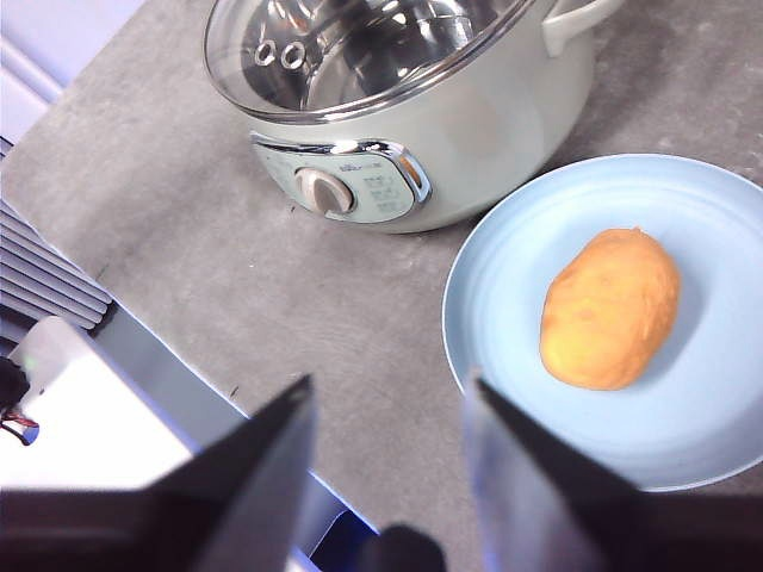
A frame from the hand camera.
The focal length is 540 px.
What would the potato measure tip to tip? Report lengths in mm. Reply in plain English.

In real life, the potato is about 89mm long.

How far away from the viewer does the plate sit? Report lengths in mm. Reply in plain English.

The plate sits 348mm from the camera.

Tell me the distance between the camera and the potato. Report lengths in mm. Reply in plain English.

From the viewpoint of this photo, the potato is 264mm away.

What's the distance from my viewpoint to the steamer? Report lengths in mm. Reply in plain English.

The estimated depth of the steamer from the camera is 305mm.

